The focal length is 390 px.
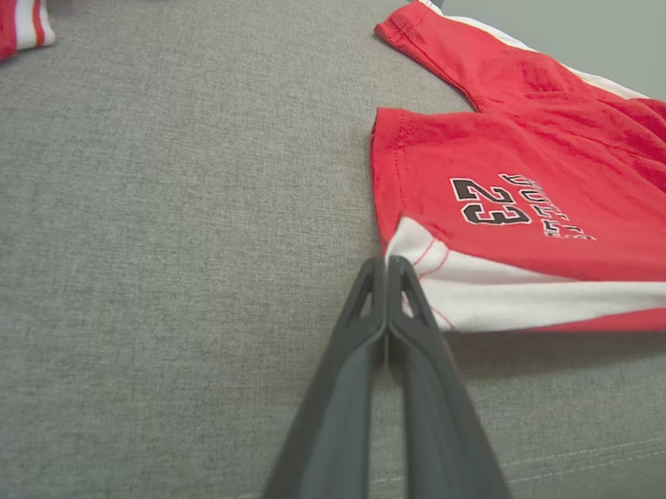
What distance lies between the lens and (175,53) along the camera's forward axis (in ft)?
0.676

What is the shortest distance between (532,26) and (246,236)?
86.9cm

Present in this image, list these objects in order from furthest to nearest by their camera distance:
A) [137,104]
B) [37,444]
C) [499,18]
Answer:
[499,18]
[137,104]
[37,444]

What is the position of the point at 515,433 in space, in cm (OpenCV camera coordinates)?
(7.3, 7.4, 14.6)

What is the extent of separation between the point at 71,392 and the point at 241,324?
0.170ft

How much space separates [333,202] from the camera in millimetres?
175

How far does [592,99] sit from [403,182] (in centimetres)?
19.9

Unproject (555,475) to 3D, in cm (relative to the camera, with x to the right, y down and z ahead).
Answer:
(9.0, 9.2, 14.4)

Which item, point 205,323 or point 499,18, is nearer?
point 205,323

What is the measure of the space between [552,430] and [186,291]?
0.511 feet

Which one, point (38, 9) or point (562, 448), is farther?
point (38, 9)

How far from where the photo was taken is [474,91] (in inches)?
10.32

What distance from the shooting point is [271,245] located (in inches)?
6.16

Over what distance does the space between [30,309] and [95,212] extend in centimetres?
3.9

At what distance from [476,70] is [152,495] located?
30.9 cm

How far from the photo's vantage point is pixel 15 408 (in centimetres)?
11.3

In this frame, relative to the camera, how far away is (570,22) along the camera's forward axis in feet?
2.430

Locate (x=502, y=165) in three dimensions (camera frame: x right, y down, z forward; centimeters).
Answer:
(9.5, -4.8, 20.6)

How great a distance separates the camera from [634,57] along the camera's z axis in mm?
807

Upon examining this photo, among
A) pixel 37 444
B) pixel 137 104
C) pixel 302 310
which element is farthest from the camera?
pixel 137 104

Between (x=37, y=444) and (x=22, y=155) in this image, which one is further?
(x=22, y=155)

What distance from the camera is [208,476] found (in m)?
0.118

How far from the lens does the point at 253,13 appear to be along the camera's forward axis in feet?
0.836
